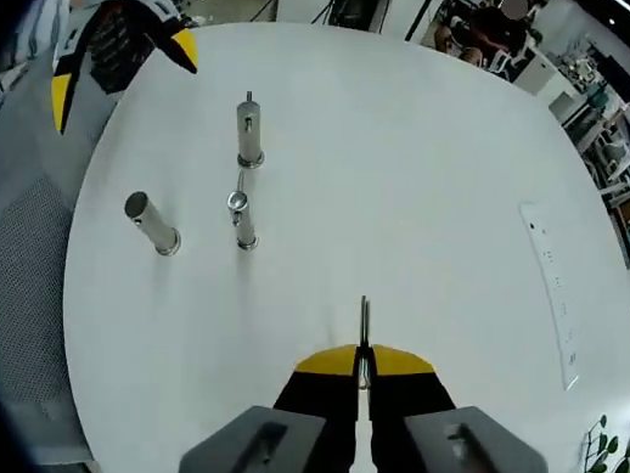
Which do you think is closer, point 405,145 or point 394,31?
point 405,145

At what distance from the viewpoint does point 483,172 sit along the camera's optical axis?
0.298m

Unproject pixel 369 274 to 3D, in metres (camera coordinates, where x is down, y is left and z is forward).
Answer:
(0.032, -0.046, 0.215)

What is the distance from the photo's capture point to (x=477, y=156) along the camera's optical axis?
30.9cm

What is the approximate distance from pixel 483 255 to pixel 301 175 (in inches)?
8.48

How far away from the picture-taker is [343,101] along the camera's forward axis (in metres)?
0.301

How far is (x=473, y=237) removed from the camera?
0.249m

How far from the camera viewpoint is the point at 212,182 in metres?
0.226

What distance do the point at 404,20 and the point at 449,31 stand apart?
0.418 m

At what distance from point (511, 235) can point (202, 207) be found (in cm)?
35.7

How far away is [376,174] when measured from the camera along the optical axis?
25.9 cm

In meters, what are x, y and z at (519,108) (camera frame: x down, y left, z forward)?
(-0.338, -0.518, 0.447)

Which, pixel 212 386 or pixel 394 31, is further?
pixel 394 31

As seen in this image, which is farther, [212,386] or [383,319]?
[383,319]

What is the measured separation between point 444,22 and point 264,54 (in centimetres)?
229.4

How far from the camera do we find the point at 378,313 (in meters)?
0.202

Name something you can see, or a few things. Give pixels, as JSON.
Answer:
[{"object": "thin steel cotter pin", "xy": [361, 322]}]

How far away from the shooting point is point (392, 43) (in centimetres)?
42.0
